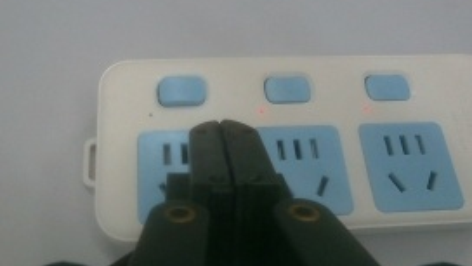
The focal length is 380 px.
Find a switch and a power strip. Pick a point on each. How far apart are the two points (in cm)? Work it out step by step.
Switch: pixel (181, 89), depth ≈ 14.6 cm
Power strip: pixel (387, 129), depth ≈ 14.7 cm
Difference in the image plane ≈ 8.2 cm
Depth difference = 14.7 - 14.6 = 0.1 cm
Straight-line distance = √(difference in the image plane² + depth difference²) = √(8.2² + 0.1²) = 8.2 cm
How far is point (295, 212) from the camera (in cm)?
7.3
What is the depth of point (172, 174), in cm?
9.1
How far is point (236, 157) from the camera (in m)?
0.089
